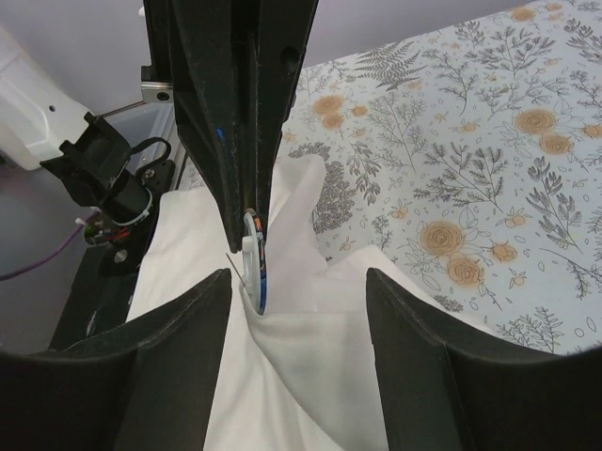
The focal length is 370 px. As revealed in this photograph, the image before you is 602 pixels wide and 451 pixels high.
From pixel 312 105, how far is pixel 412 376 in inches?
20.16

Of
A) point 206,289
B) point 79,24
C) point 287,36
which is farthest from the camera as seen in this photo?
point 79,24

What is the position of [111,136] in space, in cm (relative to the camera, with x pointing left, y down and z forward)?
(22.8, -11.2, 44.0)

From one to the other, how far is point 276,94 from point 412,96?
0.398 metres

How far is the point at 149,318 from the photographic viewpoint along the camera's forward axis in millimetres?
92

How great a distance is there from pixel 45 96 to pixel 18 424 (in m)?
0.442

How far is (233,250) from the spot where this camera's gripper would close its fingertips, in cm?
3.5

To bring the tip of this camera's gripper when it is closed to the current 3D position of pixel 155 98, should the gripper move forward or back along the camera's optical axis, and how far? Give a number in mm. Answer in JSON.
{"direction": "forward", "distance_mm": 38}

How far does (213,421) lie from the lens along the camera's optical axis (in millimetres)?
321

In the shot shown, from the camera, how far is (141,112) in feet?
2.367

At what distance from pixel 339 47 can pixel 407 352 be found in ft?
2.172

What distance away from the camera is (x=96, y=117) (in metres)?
0.429

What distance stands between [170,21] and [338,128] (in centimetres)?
37.3

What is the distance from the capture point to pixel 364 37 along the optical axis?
632 millimetres

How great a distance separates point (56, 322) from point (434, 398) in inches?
20.46

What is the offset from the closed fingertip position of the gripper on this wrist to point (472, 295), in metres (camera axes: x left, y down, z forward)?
(-0.149, 0.038, 0.167)

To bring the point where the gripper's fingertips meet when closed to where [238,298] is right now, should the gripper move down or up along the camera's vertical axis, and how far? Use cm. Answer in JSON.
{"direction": "down", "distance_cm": 5.3}

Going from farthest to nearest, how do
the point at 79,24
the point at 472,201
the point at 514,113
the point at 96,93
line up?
1. the point at 96,93
2. the point at 79,24
3. the point at 514,113
4. the point at 472,201

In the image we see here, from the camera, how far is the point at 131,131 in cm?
69.3

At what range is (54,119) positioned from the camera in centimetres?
38.6

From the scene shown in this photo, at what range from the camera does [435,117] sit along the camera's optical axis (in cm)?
45.3

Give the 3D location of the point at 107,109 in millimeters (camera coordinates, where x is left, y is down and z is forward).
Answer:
(404, -251, 764)

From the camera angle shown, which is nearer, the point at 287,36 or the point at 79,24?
the point at 287,36

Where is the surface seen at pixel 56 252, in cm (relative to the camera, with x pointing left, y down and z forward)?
(35.2, 3.3, 52.7)

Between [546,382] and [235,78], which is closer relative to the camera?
[546,382]

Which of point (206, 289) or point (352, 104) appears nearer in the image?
point (206, 289)

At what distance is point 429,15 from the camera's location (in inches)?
23.56
